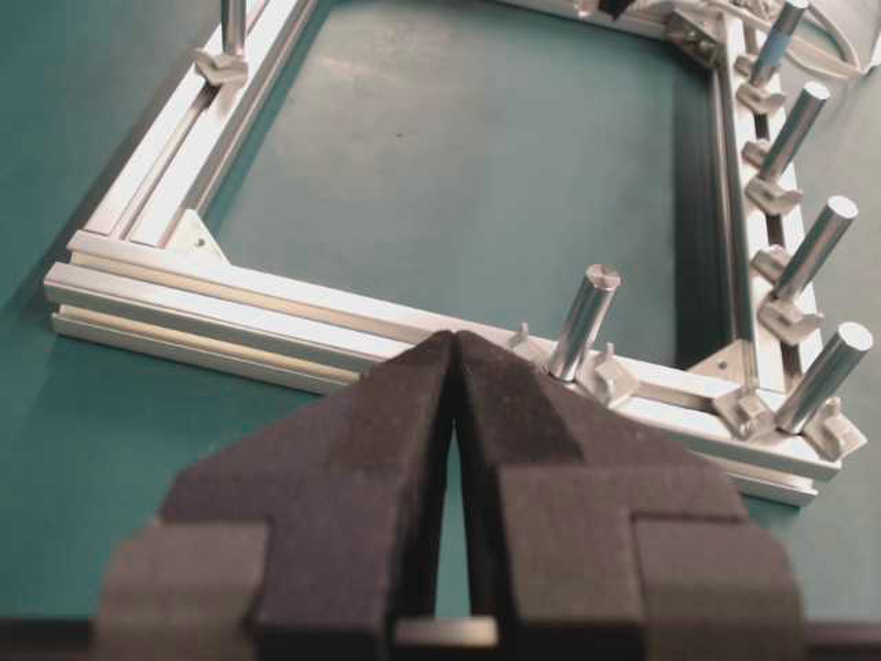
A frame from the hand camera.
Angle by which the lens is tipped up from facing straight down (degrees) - 42°
